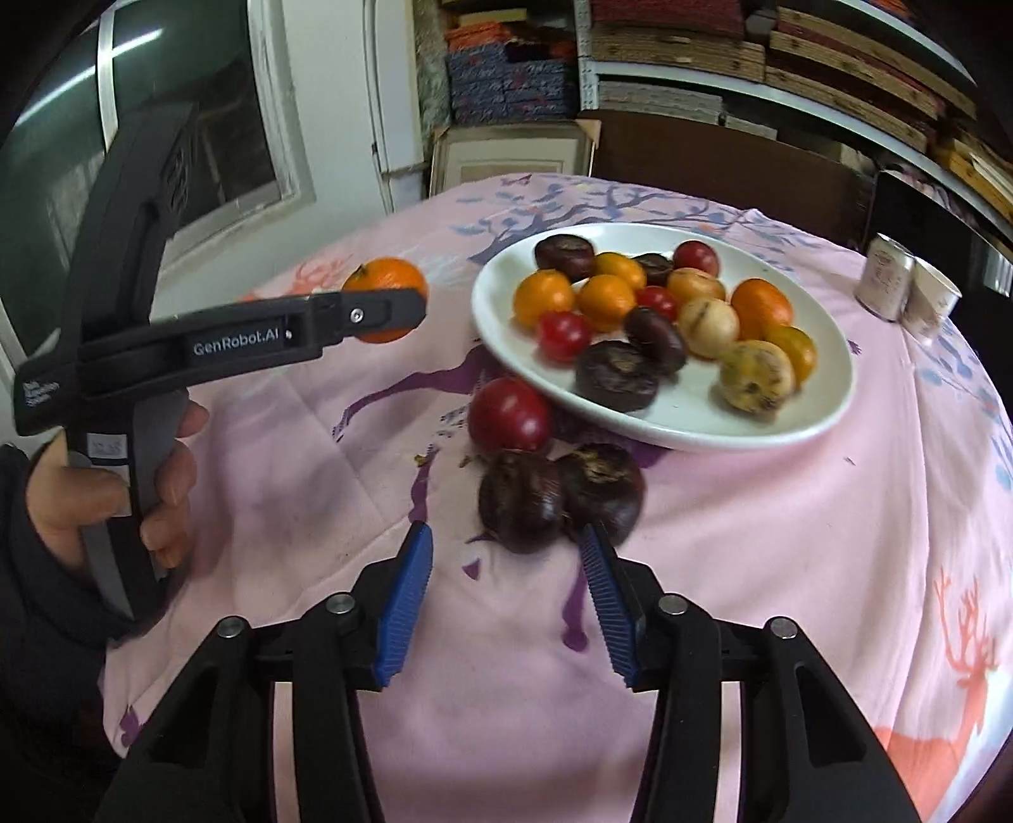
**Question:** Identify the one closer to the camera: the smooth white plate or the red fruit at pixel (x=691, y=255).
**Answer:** smooth white plate

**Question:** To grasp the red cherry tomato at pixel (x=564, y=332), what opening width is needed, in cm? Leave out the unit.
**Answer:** 2.9

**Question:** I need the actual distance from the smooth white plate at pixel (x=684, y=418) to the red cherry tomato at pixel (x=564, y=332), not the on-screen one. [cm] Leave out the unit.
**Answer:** 7.8

